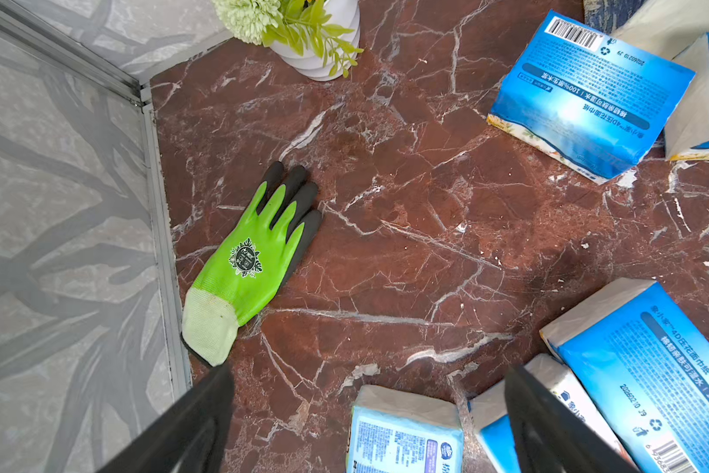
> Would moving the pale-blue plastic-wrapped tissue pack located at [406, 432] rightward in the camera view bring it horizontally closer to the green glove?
no
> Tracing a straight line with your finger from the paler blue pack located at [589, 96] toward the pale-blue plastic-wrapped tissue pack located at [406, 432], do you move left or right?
left
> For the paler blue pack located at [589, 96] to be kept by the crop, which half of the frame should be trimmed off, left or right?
left
